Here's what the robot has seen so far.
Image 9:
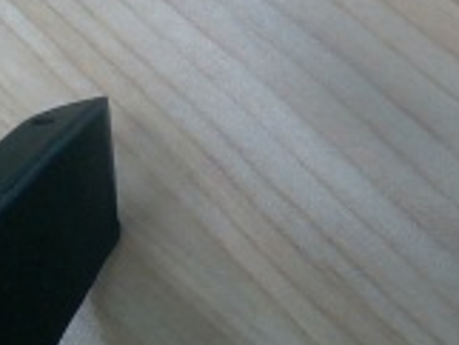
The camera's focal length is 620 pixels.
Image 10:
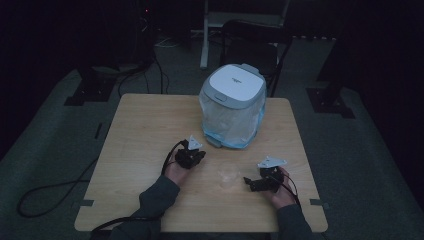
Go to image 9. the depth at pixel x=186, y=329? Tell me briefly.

I'd say 3.9 inches.

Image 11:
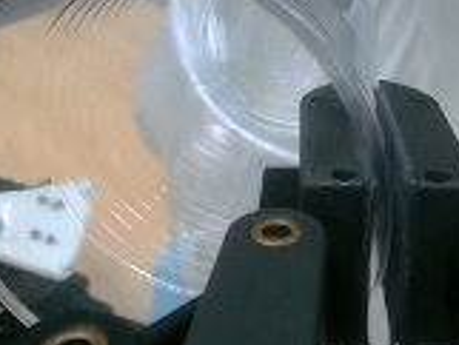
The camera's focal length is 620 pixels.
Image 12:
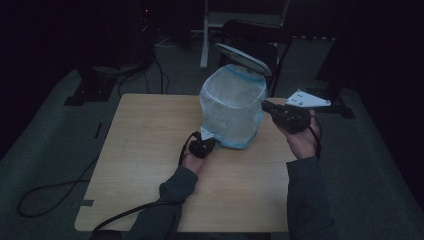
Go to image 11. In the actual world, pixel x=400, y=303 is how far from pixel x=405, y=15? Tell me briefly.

Best guess: 11.2 inches.

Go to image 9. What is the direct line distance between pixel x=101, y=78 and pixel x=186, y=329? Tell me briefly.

approx 1.9 inches

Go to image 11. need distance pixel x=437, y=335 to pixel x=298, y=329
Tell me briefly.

roughly 1.2 inches

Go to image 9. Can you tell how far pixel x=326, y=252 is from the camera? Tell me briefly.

I'd say 4.0 inches.

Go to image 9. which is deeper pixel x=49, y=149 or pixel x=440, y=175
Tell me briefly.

It would be pixel x=440, y=175.

